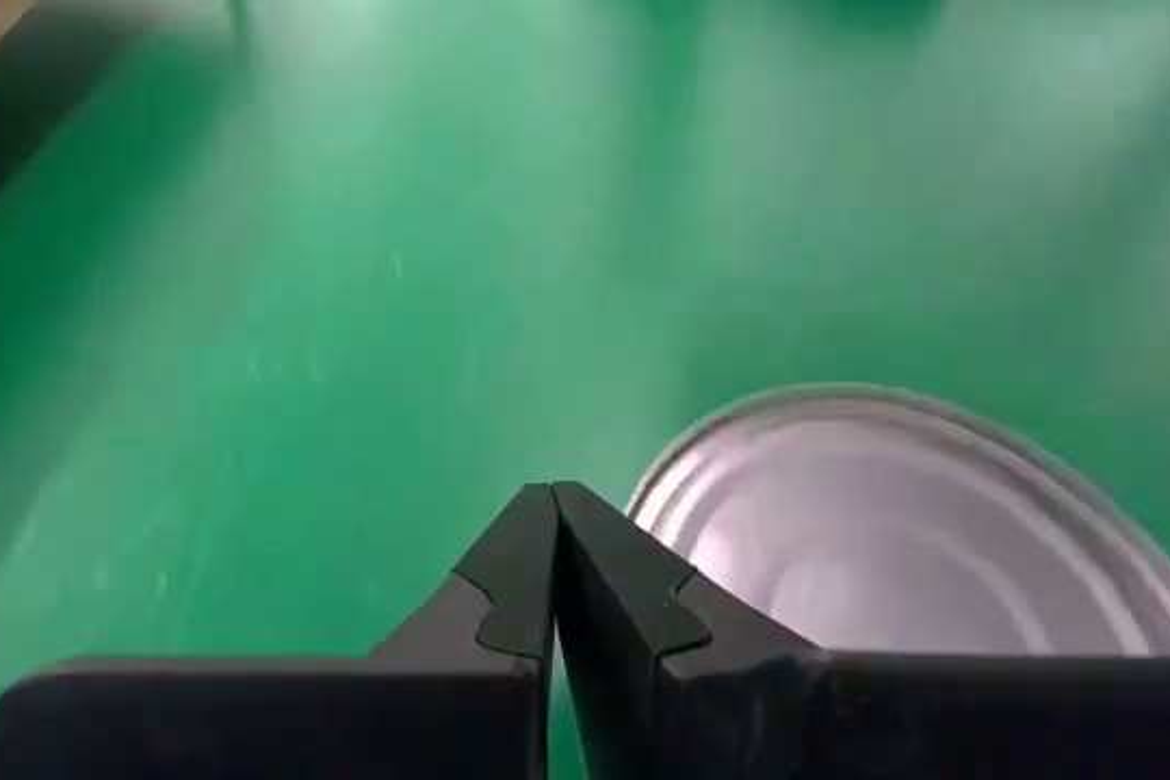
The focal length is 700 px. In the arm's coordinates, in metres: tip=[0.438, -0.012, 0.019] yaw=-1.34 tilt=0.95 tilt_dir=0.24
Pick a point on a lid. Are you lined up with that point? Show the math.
Lid: pixel (882, 518)
Going straight down, the gripper lands at: (553, 572)
Offset right in the image: about 0.058 m
Offset up in the image: about 0.005 m
Image right, in the arm's axes = (cos(yaw), sin(yaw)) = (cos(-1.34), sin(-1.34)) = (0.229, -0.973)
Image up, in the arm's axes = (-sin(yaw), cos(yaw)) = (0.973, 0.229)
Move = offset right * image right + offset up * image up = 0.058 * (0.229, -0.973) + 0.005 * (0.973, 0.229) = (0.018, -0.055) m
Target = tip + move = (0.438, -0.012) + (0.018, -0.055) = (0.456, -0.067) m
Distance to move = sqrt(0.018^2 + (-0.055)^2) = 0.058 m
Lined up (within 0.02 m)? 0.058 >= 0.02, so no
